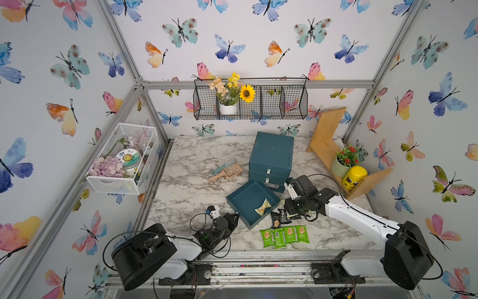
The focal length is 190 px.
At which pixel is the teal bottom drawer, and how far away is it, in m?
(246, 201), 0.950 m
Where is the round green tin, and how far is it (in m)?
(130, 158), 0.665 m
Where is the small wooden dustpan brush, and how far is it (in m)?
(231, 169), 1.082 m
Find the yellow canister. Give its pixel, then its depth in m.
(355, 175), 0.843 m
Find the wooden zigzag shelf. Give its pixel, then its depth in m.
(322, 147), 1.104 m
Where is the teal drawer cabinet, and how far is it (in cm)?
(270, 160), 83.9 cm
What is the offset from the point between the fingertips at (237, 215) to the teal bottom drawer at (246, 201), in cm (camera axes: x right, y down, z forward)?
3.8, -5.3, 6.7
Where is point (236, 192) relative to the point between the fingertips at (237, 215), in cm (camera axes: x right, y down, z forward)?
-0.8, -10.2, 4.4
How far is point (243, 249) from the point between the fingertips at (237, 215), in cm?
14.4
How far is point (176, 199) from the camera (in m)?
0.965
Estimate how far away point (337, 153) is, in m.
0.900
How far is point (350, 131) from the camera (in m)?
1.187
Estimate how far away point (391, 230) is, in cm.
44.5
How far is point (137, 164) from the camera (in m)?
0.661
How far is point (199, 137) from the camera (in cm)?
124.7
